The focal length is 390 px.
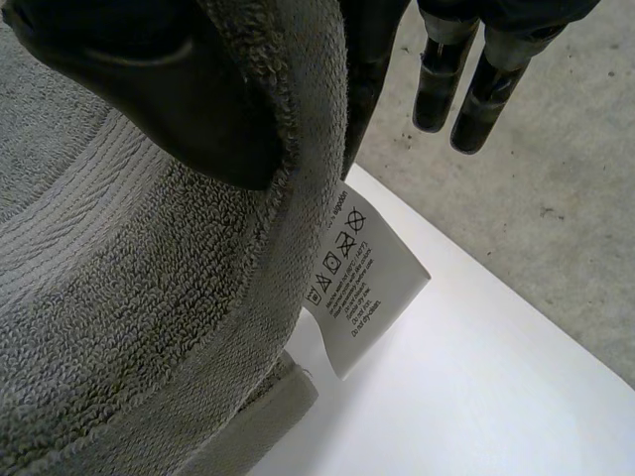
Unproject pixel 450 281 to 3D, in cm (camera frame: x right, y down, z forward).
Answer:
(16.0, 5.4, 45.7)

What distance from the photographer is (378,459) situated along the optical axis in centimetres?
24.3

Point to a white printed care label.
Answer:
[363, 289]

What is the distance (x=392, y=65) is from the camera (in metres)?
0.544

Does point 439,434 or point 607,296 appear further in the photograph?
point 607,296

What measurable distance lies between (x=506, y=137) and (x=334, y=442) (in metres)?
0.429

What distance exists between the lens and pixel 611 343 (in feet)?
1.589

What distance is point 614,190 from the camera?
45.3cm

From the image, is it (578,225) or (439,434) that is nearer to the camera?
(439,434)

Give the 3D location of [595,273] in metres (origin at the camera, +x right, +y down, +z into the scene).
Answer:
(0.348, 0.048, 0.478)

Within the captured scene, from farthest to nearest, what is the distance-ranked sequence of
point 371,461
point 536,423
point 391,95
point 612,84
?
point 391,95 > point 612,84 > point 536,423 > point 371,461

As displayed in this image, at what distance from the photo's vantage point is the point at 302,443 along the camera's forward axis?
0.749 ft

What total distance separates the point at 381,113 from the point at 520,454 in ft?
1.445

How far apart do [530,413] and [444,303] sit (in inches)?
4.83

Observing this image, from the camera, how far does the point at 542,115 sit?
47.1 centimetres

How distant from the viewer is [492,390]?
0.345m

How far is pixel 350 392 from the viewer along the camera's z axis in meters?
0.270

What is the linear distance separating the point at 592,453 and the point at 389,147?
1.370 feet
